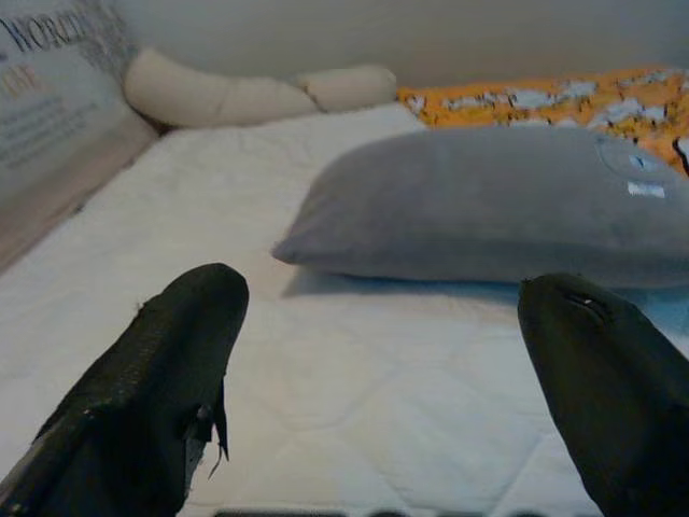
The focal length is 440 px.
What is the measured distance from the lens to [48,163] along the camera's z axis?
2.480 feet

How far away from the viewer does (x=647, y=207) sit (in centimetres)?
35.1

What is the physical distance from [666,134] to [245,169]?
0.778 meters

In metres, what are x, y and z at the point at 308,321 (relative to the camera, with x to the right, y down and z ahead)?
(-0.042, 0.060, 0.431)

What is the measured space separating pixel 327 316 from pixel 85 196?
610 mm

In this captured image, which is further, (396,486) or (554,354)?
(396,486)

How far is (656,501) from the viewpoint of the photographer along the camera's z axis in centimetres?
6.3

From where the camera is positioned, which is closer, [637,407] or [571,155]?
[637,407]

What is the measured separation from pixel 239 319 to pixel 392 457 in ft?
0.841

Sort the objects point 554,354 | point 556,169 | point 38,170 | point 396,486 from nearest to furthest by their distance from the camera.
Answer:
1. point 554,354
2. point 396,486
3. point 556,169
4. point 38,170

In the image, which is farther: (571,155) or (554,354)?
(571,155)

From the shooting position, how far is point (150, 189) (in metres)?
0.805

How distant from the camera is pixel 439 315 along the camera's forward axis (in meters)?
0.424

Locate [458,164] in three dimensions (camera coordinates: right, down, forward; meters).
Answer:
(0.100, -0.090, 0.412)

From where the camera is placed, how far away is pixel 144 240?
62.3 centimetres

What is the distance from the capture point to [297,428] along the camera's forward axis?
333mm

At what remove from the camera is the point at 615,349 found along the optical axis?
0.228ft

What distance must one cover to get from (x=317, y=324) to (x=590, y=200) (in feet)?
0.869

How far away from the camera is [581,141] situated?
416 millimetres

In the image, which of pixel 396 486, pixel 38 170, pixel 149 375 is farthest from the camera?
pixel 38 170

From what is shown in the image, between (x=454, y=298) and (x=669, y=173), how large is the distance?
21.6 cm

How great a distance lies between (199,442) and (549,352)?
0.224ft

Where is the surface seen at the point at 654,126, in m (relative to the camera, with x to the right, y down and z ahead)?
(0.575, -0.255, 0.831)
